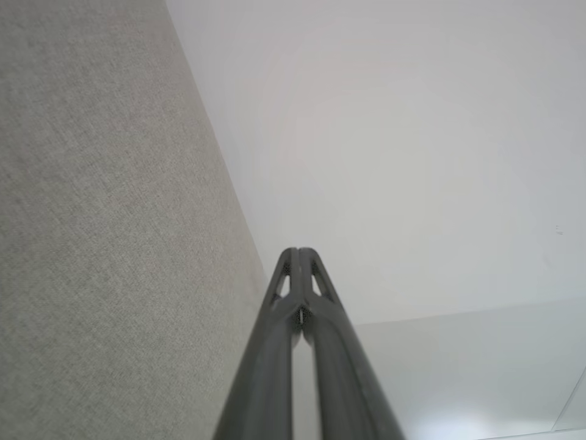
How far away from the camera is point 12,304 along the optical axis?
0.137m

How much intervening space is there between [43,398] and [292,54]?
1.685 ft

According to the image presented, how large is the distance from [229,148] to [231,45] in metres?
0.183

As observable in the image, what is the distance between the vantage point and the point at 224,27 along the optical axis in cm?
48.2

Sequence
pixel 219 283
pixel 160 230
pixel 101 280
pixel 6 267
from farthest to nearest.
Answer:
1. pixel 219 283
2. pixel 160 230
3. pixel 101 280
4. pixel 6 267

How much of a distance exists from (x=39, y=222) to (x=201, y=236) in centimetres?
15.6

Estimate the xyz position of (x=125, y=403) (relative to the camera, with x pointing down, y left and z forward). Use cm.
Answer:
(11.3, 10.4, 18.9)

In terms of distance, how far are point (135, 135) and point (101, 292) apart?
0.387ft

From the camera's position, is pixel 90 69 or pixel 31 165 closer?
pixel 31 165

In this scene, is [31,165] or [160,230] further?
[160,230]

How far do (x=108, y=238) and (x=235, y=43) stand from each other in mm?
428

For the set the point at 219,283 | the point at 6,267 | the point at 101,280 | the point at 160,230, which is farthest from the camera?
the point at 219,283

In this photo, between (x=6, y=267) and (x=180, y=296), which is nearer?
(x=6, y=267)

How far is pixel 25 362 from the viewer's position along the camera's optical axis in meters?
0.139

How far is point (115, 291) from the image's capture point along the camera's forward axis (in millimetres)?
191

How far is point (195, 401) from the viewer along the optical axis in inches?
9.96

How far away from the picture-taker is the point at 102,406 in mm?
174

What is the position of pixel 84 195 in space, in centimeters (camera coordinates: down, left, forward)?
(-1.5, 12.3, 17.9)

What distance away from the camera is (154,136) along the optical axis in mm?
255

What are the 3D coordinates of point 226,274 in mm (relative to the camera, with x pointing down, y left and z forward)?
(62, 74, 346)

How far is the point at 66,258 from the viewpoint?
16.3 cm

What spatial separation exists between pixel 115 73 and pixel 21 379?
19.9 cm

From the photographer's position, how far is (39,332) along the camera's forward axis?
0.146 m
